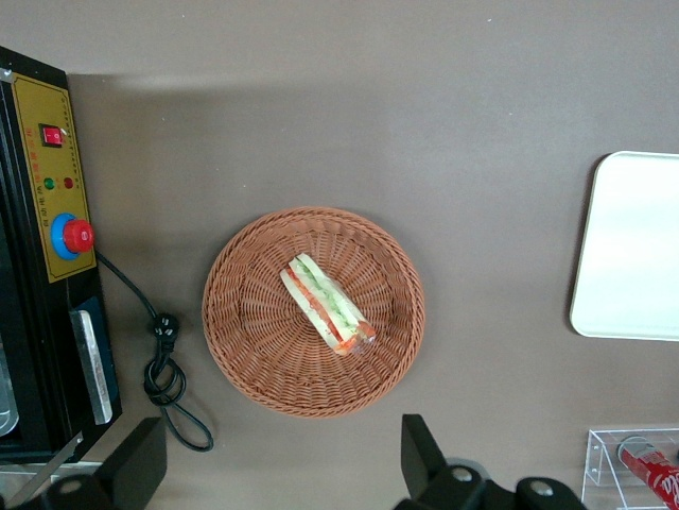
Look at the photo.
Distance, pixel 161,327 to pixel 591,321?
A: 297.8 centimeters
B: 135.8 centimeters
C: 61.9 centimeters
C: 61.9 centimeters
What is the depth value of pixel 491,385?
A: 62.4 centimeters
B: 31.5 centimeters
A: 62.4 centimeters
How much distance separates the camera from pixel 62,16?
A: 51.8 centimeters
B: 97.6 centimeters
A: 51.8 centimeters
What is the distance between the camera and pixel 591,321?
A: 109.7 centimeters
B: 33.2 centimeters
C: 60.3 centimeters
C: 60.3 centimeters
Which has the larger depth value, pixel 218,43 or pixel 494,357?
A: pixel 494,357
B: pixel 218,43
A: pixel 494,357
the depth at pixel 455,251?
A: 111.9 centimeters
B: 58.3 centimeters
B: 58.3 centimeters
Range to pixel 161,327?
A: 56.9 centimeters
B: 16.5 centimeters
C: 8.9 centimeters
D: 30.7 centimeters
A: 56.9 centimeters
